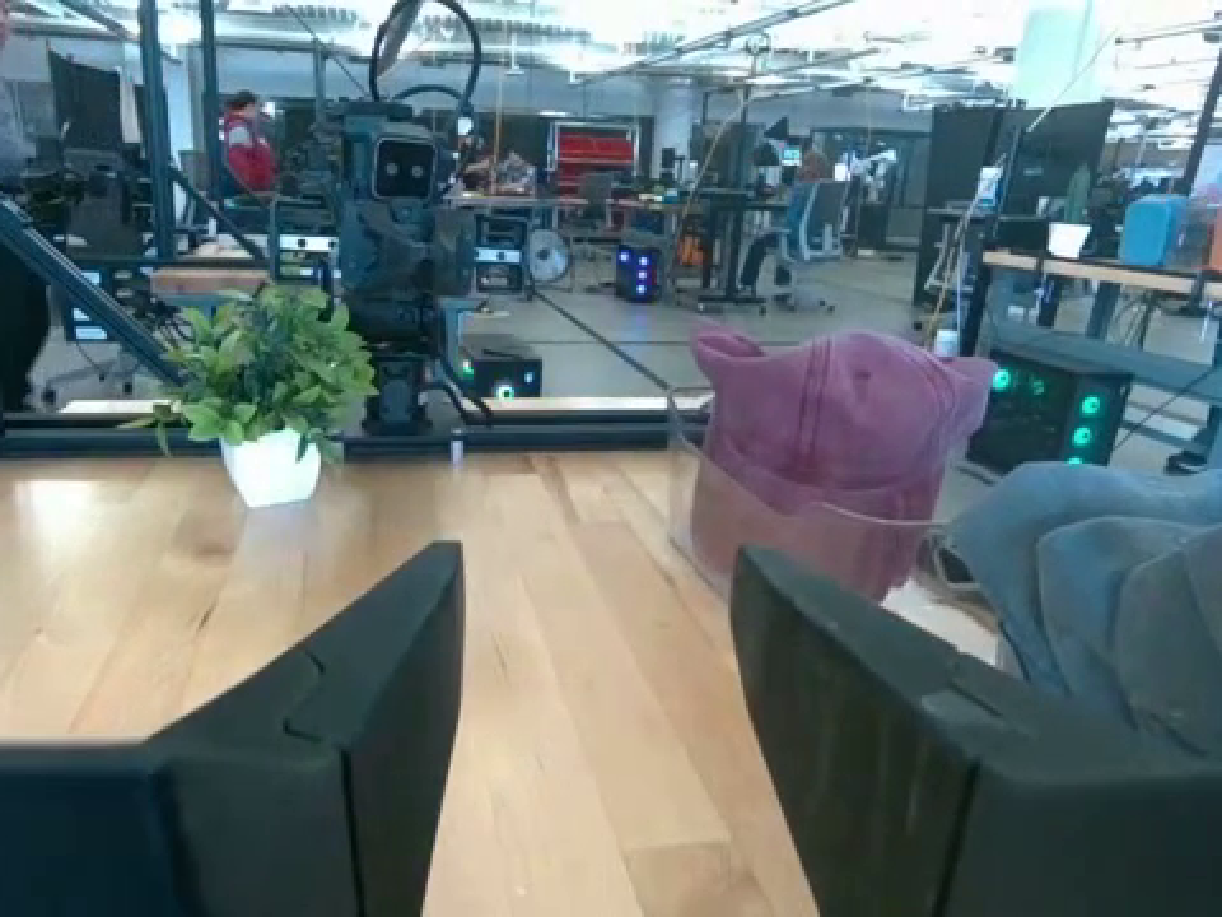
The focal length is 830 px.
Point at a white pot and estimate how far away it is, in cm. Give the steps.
Location: (273, 480)
Opposite edges: (231, 476), (318, 461)
Apparent size = √((318 - 231)² + (476 - 461)²) = 88 px
Physical size ≈ 6.3 cm
Depth = focal length · physical size / apparent size = 830 · 6.3 / 88 = 59.4 cm
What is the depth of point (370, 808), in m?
0.066
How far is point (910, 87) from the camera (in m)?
4.911
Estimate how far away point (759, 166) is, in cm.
508.3
